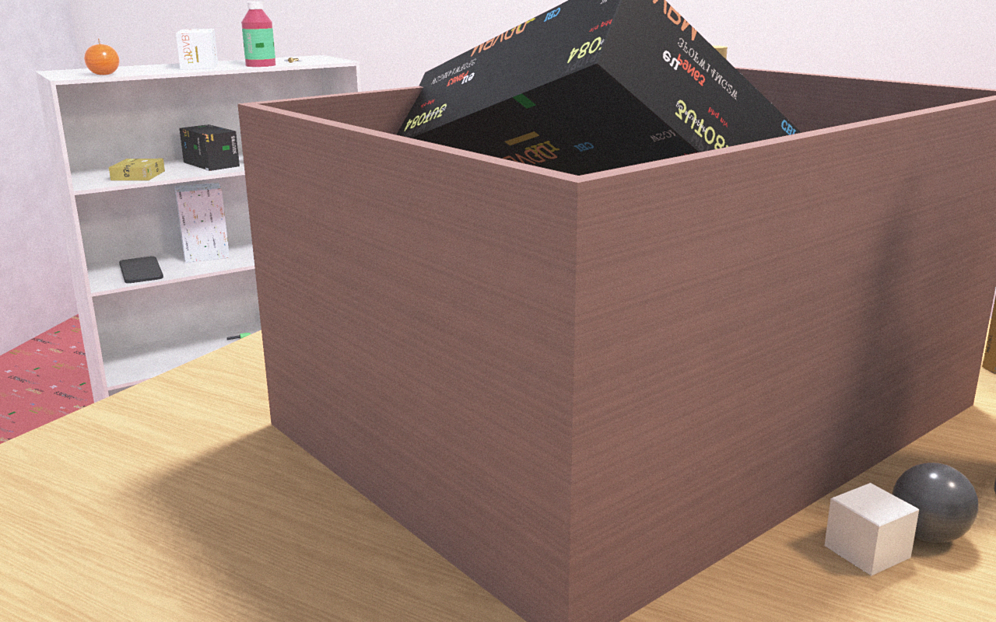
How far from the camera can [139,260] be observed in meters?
1.979

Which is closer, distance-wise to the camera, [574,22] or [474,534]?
[474,534]

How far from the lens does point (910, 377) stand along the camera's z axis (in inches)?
22.87

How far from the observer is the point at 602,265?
369mm

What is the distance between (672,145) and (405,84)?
275.0cm

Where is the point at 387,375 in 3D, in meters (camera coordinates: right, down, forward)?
(-0.059, 0.035, 0.497)

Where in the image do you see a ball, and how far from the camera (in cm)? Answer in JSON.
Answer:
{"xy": [938, 501], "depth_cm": 48.2}

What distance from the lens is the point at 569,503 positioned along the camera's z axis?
39.7 cm

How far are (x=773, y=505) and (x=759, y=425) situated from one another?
0.199 ft

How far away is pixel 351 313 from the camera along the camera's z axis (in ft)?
1.683

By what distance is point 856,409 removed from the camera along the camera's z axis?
54.5 cm

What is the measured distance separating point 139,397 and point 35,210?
9.501 ft

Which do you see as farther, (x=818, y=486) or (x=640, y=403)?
(x=818, y=486)

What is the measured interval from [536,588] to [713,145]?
0.256m

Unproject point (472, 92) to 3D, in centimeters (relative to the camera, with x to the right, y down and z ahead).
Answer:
(-1.6, -13.5, 56.6)

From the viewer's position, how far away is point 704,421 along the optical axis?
0.446 meters

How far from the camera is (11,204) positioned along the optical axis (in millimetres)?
3100

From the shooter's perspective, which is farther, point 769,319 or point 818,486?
point 818,486
